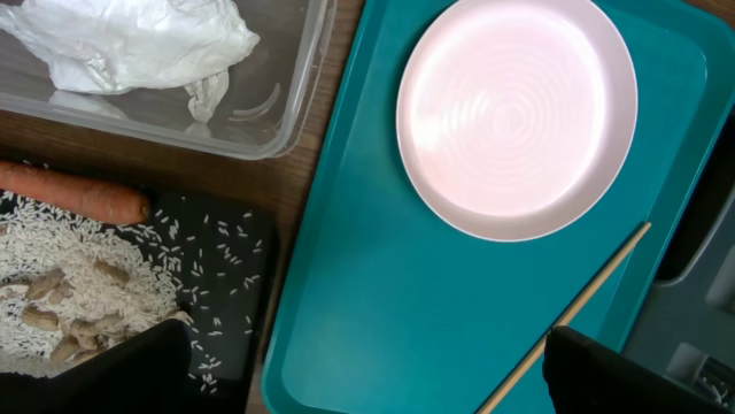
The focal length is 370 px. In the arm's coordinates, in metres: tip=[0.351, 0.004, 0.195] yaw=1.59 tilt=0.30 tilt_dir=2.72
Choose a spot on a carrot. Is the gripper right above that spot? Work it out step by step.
Carrot: pixel (100, 200)
Where the gripper would land: (333, 205)
Gap right in the image ≈ -0.155 m
Gap up in the image ≈ 0.010 m
Image right, in the arm's axes = (cos(yaw), sin(yaw)) = (cos(1.59), sin(1.59)) = (-0.019, 1.000)
Image up, in the arm's axes = (-sin(yaw), cos(yaw)) = (-1.000, -0.019)
Move = gap right × image right + gap up × image up = -0.155 × (-0.019, 1.000) + 0.010 × (-1.000, -0.019) = (-0.007, -0.155) m
New position = tip + move = (0.351, 0.004) + (-0.007, -0.155) = (0.344, -0.151) m
Distance to move = √((-0.007)² + (-0.155)²) = 0.155 m
Lined up (within 0.02 m)? 0.155 ≥ 0.02, so no
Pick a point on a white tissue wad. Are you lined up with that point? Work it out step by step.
White tissue wad: pixel (116, 46)
Where the gripper would land: (333, 205)
Gap right in the image ≈ -0.129 m
Gap up in the image ≈ 0.103 m
Image right, in the arm's axes = (cos(yaw), sin(yaw)) = (cos(1.59), sin(1.59)) = (-0.019, 1.000)
Image up, in the arm's axes = (-sin(yaw), cos(yaw)) = (-1.000, -0.019)
Move = gap right × image right + gap up × image up = -0.129 × (-0.019, 1.000) + 0.103 × (-1.000, -0.019) = (-0.101, -0.131) m
New position = tip + move = (0.351, 0.004) + (-0.101, -0.131) = (0.250, -0.127) m
Distance to move = √((-0.101)² + (-0.131)²) = 0.165 m
Lined up (within 0.02 m)? 0.165 ≥ 0.02, so no
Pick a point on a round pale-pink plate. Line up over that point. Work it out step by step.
Round pale-pink plate: pixel (519, 93)
Where the gripper would land: (333, 205)
Gap right in the image ≈ 0.143 m
Gap up in the image ≈ 0.085 m
Image right, in the arm's axes = (cos(yaw), sin(yaw)) = (cos(1.59), sin(1.59)) = (-0.019, 1.000)
Image up, in the arm's axes = (-sin(yaw), cos(yaw)) = (-1.000, -0.019)
Move = gap right × image right + gap up × image up = 0.143 × (-0.019, 1.000) + 0.085 × (-1.000, -0.019) = (-0.088, 0.141) m
New position = tip + move = (0.351, 0.004) + (-0.088, 0.141) = (0.263, 0.145) m
Distance to move = √((-0.088)² + 0.141²) = 0.166 m
Lined up before moving (within 0.02 m)? 0.166 ≥ 0.02, so no
